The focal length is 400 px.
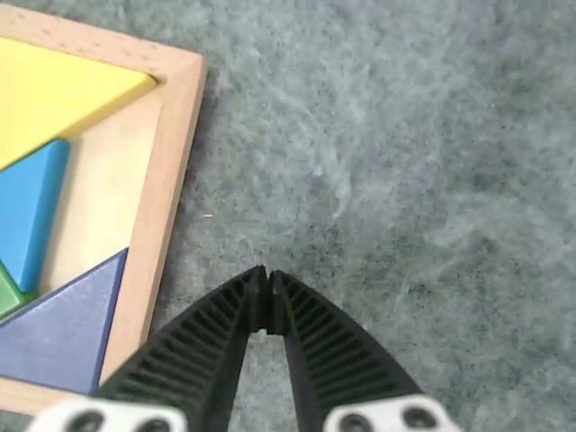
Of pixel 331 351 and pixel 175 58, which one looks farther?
pixel 175 58

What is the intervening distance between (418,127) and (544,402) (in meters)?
0.110

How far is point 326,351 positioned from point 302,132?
7.4 cm

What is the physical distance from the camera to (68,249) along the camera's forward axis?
0.438ft

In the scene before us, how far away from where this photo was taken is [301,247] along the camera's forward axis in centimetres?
14.0

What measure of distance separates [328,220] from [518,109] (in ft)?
0.251

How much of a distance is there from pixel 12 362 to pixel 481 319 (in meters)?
0.157

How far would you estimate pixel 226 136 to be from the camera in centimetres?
13.6

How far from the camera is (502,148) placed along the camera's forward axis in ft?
0.465

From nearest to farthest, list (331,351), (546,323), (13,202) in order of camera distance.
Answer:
(331,351) → (13,202) → (546,323)

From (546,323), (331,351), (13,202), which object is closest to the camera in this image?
(331,351)

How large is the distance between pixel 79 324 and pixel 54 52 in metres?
0.085

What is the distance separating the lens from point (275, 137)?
0.137 m

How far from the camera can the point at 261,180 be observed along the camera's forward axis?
0.451 feet

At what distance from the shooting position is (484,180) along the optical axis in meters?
0.142

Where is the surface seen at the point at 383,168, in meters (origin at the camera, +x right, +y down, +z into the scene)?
(0.030, -0.016, 0.139)

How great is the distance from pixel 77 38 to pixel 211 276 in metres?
0.086

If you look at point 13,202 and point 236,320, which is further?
point 13,202

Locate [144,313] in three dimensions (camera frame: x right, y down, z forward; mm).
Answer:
(-48, 31, 130)

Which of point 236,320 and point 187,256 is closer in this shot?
point 236,320

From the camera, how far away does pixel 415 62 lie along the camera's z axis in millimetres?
138

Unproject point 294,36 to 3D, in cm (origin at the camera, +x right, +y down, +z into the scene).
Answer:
(-0.1, -6.0, 13.6)

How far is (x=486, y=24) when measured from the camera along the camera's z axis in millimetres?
139
